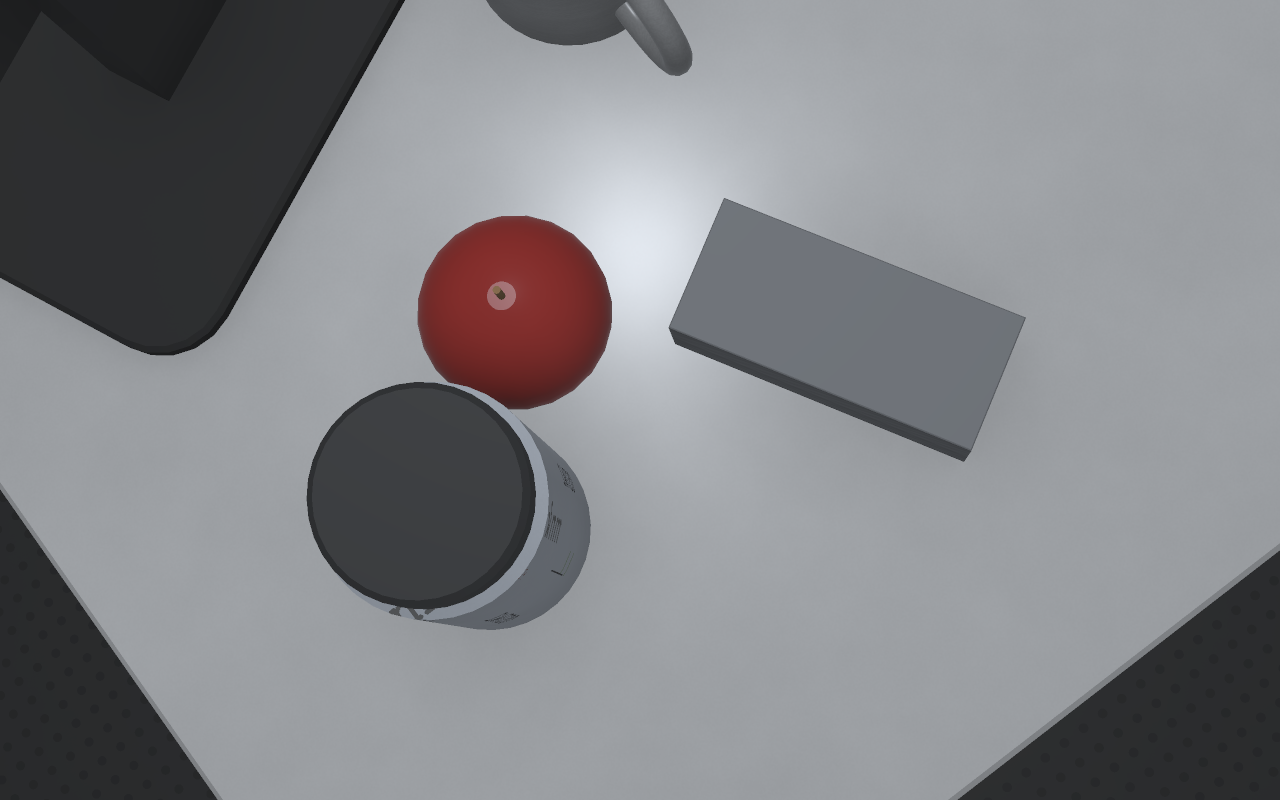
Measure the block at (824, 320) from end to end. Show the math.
Actual size ≈ 10.5 cm
Opposite edges: (694, 267), (995, 389)
Size in pixels = sqrt((995 - 694)^2 + (389 - 267)^2) = 325 px
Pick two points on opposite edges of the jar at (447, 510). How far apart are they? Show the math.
Actual size ≈ 6.7 cm
Opposite edges: (366, 601), (524, 425)
Size in pixels = sqrt((524 - 366)^2 + (601 - 425)^2) = 237 px
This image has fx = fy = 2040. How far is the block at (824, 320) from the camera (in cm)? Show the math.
Distance from the camera = focal length * actual size / size in pixels = 2040 * 10.5 / 325 = 65.9 cm
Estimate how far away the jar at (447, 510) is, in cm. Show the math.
Distance from the camera = focal length * actual size / size in pixels = 2040 * 6.7 / 237 = 57.7 cm
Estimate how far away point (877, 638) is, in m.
0.68
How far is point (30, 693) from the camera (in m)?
1.49
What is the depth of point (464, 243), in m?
0.66
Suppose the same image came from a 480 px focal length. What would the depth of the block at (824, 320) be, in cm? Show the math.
Distance from the camera = focal length * actual size / size in pixels = 480 * 10.5 / 325 = 15.5 cm
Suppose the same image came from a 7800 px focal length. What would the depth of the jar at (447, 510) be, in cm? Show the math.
Distance from the camera = focal length * actual size / size in pixels = 7800 * 6.7 / 237 = 220.5 cm
